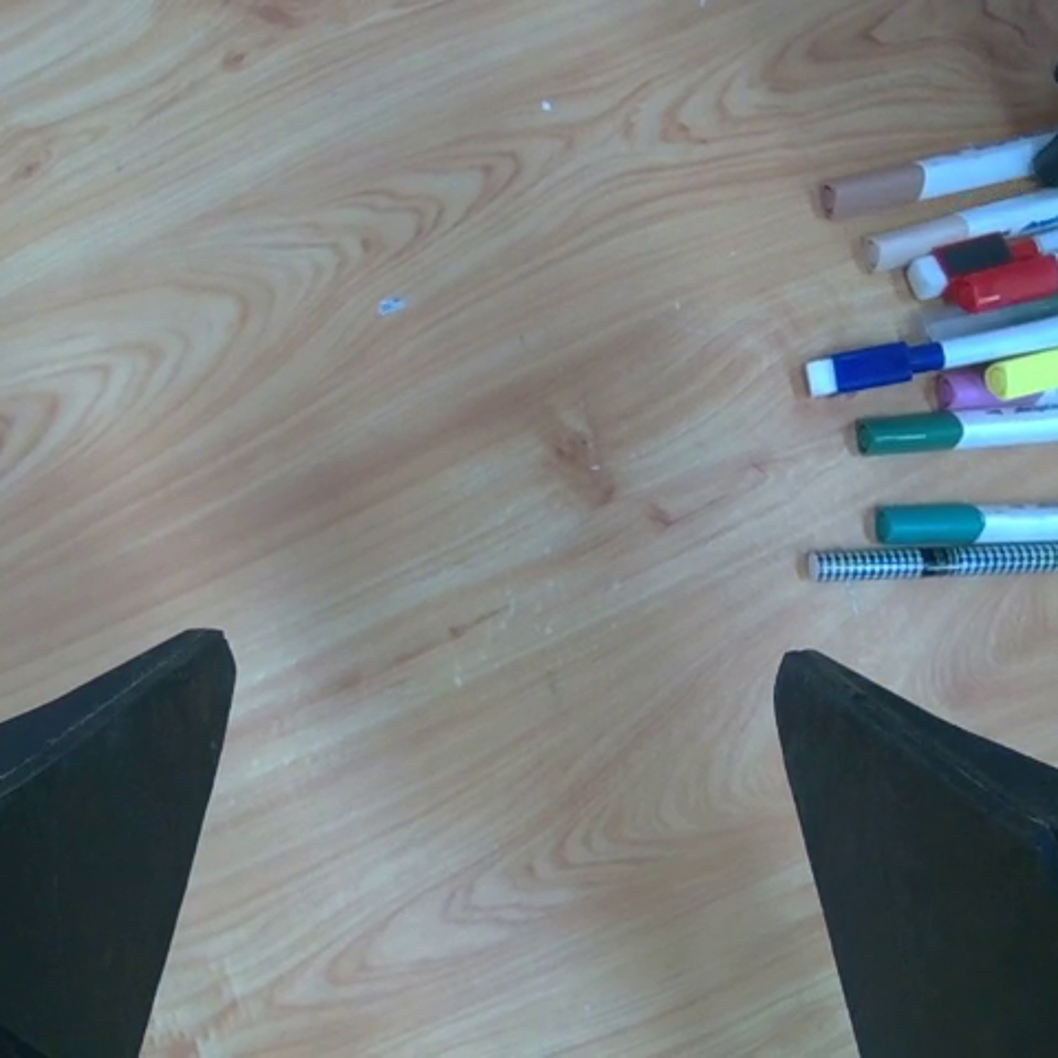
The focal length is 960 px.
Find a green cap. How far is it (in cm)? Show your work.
Pixel: (929, 430)
Opposite edges: (856, 437), (961, 429)
Size in pixels = √((961 - 856)² + (437 - 429)²) = 105 px
Real size ≈ 3.3 cm
Distance from the camera = focal length × real size / size in pixels = 960 × 3.3 / 105 = 30.2 cm
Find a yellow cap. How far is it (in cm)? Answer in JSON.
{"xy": [1052, 369], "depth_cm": 29.6}
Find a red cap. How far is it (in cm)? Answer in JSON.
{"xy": [1026, 281], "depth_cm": 29.8}
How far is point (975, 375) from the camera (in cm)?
30.5
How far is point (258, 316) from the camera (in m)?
0.307
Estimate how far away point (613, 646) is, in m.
0.311
